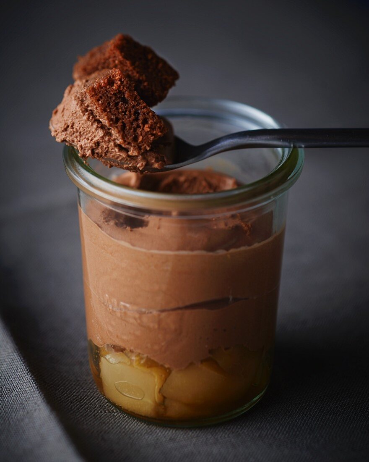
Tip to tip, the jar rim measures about 67mm.
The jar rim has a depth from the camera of 255mm.
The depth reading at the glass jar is 265mm.
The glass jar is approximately 58mm in width.
